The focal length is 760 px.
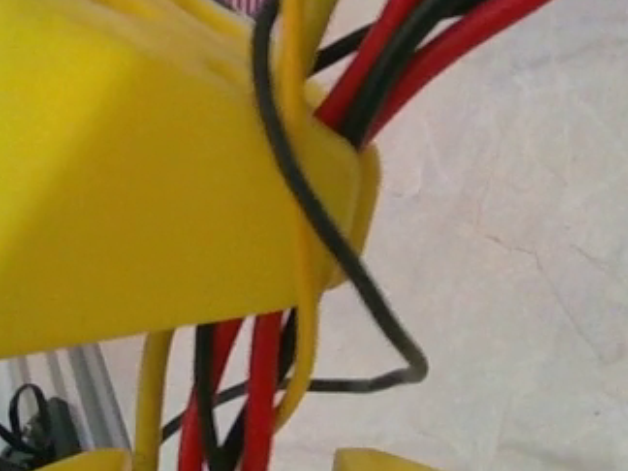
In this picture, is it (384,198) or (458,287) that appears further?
(384,198)

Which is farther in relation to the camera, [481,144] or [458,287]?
[481,144]

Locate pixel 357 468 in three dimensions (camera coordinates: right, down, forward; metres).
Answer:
(0.005, 0.025, 0.086)

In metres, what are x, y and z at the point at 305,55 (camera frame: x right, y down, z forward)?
(-0.001, -0.018, 0.074)

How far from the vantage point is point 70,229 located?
0.058 m

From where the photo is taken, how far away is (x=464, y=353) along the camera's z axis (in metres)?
0.345

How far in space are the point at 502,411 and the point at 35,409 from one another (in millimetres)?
344

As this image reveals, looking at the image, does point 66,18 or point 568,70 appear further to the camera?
point 568,70

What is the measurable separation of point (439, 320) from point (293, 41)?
0.985ft

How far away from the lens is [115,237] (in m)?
0.060

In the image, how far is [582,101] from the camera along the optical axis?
14.80 inches

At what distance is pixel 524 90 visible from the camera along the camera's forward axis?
1.322ft

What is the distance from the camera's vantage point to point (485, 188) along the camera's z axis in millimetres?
385

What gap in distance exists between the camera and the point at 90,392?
511 mm

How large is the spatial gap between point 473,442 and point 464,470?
0.038 feet

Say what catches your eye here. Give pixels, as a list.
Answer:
- cables (249, 415)

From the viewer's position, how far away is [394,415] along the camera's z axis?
0.350 metres

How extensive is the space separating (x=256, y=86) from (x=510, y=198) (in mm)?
321
